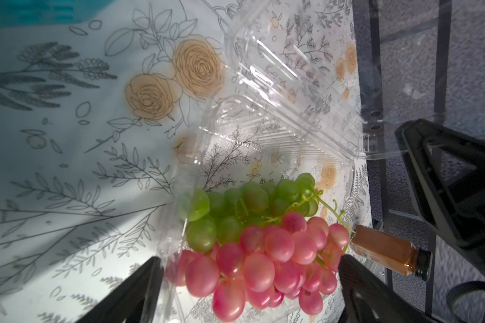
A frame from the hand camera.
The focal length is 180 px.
**Question:** Estimate the distance between the fingertips and the small brown bottle at pixel (x=390, y=251). Report lengths in inches. Number only.
**Answer:** 12.6

